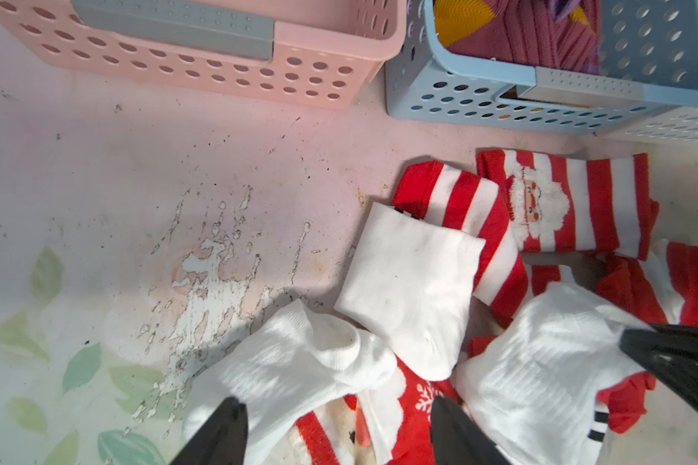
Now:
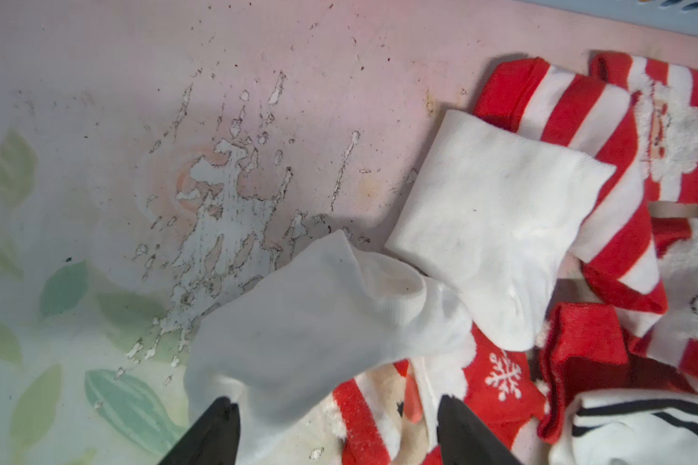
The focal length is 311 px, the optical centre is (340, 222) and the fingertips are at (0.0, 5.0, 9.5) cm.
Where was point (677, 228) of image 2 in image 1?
[550, 273]
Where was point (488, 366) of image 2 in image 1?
[417, 395]
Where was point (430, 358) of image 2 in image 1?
[373, 393]
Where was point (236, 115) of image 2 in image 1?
[216, 219]
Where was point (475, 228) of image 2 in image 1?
[397, 289]
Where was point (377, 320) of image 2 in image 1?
[325, 367]
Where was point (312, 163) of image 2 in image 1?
[275, 249]
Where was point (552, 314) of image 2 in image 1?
[466, 347]
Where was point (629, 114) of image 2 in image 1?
[499, 198]
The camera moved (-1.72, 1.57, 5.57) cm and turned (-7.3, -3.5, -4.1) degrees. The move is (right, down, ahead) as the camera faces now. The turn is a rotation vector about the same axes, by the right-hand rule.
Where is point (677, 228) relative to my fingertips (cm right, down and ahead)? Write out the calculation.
Match in image 1: (550, 273)
Lens distortion: small
With the camera's turn undone = (550, 273) rotated by (7.3, 3.5, 4.1) degrees = (572, 250)
Disparity in x = 572 − 677 = -105 px
Pixels from centre = 572 − 340 = 232 px
Depth = (focal length × move right − pixels from centre × move ahead) ÷ disparity = (311 × (-1.72) − 232 × 5.57) ÷ (-105) = (-534.92 − 1292.24) ÷ (-105) = -1827.16 ÷ (-105) = 17.4 cm
Right of the camera = (x − centre x) × depth ÷ focal length = (677 − 340) × 17.4 ÷ 311 = 18.9 cm
Down from the camera = (y − centre y) × depth ÷ focal length = (228 − 222) × 17.4 ÷ 311 = 0.3 cm
From the fingertips = (right, down, depth) − fingertips = (18.9, 0.3, 17.4) − (0.0, 5.0, 9.5) = (18.9, -4.7, 7.9) cm
Between the fingers? no
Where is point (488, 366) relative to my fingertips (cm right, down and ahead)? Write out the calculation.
Match in image 1: (417, 395)
Lens distortion: small
With the camera's turn undone = (417, 395) rotated by (7.3, 3.5, 4.1) degrees = (421, 354)
Disparity in x = 421 − 488 = -67 px
Pixels from centre = 421 − 340 = 81 px
Depth = (focal length × move right − pixels from centre × move ahead) ÷ disparity = (311 × (-1.72) − 81 × 5.57) ÷ (-67) = (-534.92 − 451.17) ÷ (-67) = -986.09 ÷ (-67) = 14.7 cm
Right of the camera ≈ 7.0 cm
Down from the camera ≈ 6.3 cm
From the fingertips = (right, down, depth) − fingertips = (7.0, 6.3, 14.7) − (0.0, 5.0, 9.5) = (7.0, 1.3, 5.2) cm
Between the fingers? no
